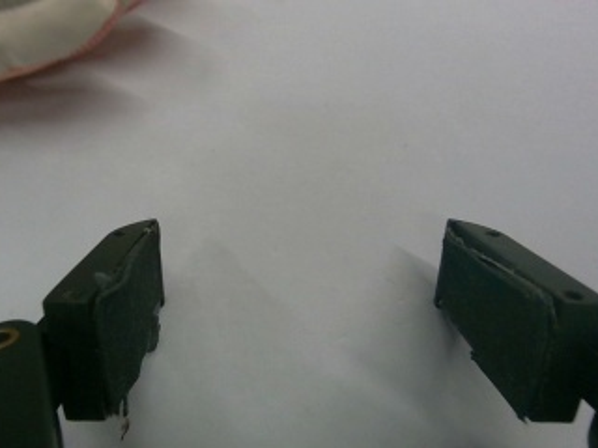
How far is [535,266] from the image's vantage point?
0.075m

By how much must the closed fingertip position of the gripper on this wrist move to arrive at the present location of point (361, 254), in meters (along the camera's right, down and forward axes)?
(0.018, 0.003, 0.009)

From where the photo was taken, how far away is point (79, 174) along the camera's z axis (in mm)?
125

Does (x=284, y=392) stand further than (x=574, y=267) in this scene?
No

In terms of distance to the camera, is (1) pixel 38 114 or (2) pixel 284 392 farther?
(1) pixel 38 114

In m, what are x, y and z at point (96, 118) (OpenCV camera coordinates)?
(-0.071, -0.037, 0.136)

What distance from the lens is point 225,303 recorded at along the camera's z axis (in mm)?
111

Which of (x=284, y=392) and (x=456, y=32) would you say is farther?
(x=456, y=32)

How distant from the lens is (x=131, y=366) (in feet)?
0.231

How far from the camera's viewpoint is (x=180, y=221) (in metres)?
0.121

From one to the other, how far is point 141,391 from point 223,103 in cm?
9.7

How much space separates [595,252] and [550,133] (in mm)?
46

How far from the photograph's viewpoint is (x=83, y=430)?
80 mm

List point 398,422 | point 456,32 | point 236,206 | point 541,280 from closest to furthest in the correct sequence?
point 541,280 < point 398,422 < point 236,206 < point 456,32

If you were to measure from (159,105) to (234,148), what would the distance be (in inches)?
1.31

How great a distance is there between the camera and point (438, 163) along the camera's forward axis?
14.0cm

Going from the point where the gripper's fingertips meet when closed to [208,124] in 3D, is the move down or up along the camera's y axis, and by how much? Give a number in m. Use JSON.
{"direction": "up", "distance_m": 0.041}

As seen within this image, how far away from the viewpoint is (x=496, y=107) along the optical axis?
154 mm

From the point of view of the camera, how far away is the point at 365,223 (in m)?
0.126

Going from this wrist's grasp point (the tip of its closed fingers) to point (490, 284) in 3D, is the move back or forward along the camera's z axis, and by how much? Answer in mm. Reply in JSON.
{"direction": "back", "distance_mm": 33}

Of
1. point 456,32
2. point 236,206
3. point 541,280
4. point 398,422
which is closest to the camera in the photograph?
point 541,280

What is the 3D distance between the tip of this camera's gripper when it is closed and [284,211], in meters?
0.017

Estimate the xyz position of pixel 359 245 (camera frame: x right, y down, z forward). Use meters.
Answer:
(0.018, 0.006, 0.123)

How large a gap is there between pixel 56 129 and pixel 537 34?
19.2 centimetres

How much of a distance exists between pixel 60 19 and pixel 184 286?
0.292 ft

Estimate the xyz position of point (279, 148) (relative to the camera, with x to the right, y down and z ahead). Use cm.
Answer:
(-0.7, -2.5, 13.7)

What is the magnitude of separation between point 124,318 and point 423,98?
130 mm
